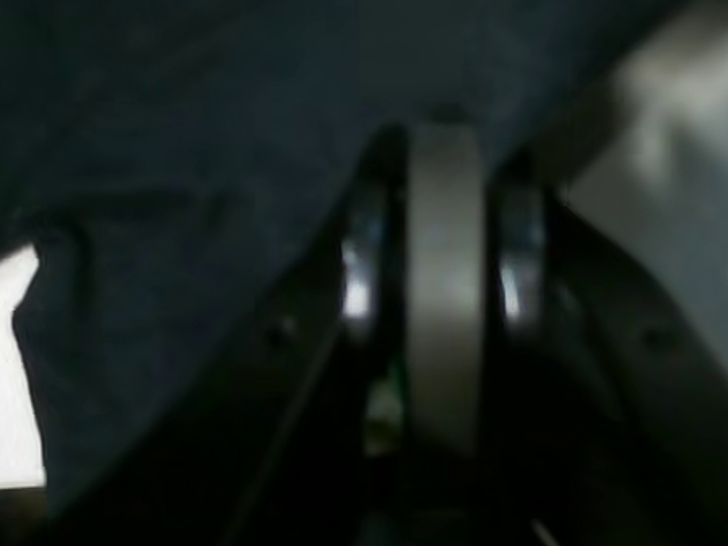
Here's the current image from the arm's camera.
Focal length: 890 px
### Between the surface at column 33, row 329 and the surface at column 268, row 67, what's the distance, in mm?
about 80mm

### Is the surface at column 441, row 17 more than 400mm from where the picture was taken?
no

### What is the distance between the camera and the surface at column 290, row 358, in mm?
about 84mm

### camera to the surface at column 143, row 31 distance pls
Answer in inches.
about 7.3in

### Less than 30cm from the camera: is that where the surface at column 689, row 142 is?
yes

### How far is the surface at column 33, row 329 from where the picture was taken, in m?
about 0.203m

